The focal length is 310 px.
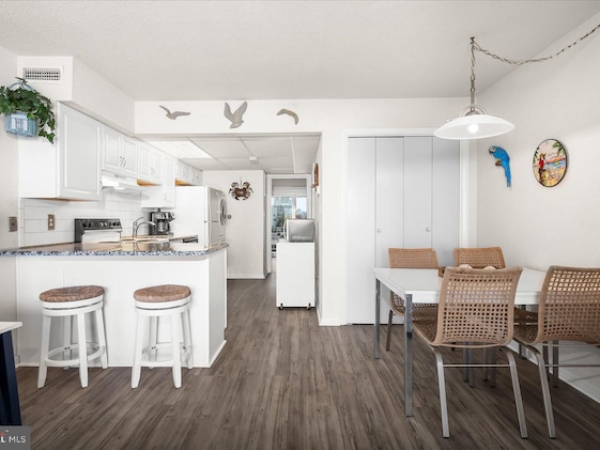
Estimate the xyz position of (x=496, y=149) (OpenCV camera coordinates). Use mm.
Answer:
(1847, -714, 2937)

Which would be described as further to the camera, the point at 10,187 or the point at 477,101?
the point at 477,101

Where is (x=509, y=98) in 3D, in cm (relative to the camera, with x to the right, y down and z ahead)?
(193, -116, 288)

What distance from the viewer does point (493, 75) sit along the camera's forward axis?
292cm

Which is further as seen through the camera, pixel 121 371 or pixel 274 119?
pixel 274 119

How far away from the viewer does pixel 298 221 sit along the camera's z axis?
4305mm

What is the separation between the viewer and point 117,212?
158 inches

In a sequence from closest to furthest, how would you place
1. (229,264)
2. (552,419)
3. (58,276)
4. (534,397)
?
(552,419)
(534,397)
(58,276)
(229,264)

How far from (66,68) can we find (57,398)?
2485 mm

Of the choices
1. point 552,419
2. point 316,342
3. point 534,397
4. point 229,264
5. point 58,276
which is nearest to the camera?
point 552,419

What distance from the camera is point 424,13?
202cm

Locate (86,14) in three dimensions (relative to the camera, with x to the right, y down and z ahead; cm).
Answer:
(-138, -136, 201)

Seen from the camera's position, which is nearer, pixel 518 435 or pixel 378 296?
pixel 518 435

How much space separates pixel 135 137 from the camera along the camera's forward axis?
3.71m

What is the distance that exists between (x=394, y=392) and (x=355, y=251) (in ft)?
5.30

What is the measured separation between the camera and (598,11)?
79.6 inches

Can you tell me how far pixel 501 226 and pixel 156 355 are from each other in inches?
129

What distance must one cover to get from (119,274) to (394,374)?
7.41 feet

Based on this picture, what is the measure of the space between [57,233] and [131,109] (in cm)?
149

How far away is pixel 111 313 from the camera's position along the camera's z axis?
8.08ft

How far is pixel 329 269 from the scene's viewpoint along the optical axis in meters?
3.51

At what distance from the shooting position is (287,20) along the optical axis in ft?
6.82

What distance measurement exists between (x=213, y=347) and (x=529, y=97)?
337cm
